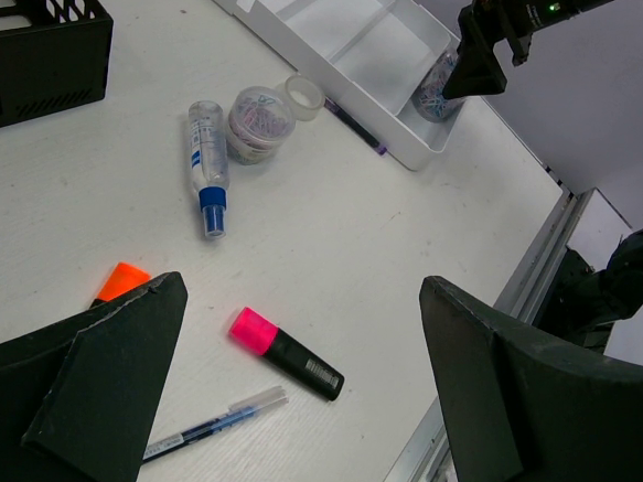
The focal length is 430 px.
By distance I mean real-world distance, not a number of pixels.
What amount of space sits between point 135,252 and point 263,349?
0.413 ft

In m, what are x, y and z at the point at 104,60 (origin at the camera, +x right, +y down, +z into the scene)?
(-0.173, -0.144, 0.338)

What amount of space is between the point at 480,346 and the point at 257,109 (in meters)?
0.34

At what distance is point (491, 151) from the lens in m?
0.65

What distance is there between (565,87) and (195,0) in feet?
1.87

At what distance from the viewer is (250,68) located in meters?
0.48

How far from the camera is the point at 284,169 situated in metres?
0.44

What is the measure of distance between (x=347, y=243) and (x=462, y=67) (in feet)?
0.78

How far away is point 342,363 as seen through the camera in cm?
38.3

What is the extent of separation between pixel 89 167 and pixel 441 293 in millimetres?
324

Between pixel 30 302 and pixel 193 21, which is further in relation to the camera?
pixel 193 21

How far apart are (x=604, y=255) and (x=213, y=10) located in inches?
25.97

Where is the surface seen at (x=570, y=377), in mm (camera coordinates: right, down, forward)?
(36, 20, 63)

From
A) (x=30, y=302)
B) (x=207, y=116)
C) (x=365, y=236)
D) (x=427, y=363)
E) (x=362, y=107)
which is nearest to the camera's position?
(x=30, y=302)

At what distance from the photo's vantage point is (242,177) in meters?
0.41

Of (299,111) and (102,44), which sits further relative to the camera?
(299,111)

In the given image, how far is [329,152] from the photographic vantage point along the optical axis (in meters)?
0.48

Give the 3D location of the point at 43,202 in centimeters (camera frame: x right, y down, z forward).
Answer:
(-20.9, -2.9, 31.9)

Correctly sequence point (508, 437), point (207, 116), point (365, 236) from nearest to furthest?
1. point (508, 437)
2. point (207, 116)
3. point (365, 236)

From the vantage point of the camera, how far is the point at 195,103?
394mm

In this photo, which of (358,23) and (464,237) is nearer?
(464,237)

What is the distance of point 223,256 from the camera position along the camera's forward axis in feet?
1.22

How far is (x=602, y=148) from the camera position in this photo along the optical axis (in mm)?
704
